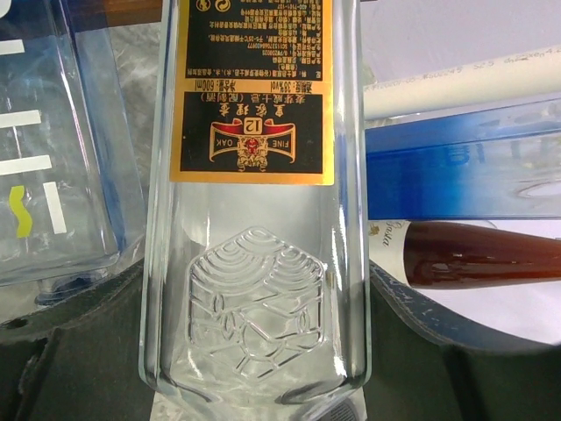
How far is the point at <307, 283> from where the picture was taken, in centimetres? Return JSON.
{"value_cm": 10.3}
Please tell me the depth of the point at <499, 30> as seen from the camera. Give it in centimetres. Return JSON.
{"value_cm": 48.3}
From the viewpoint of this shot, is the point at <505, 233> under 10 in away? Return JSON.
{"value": false}
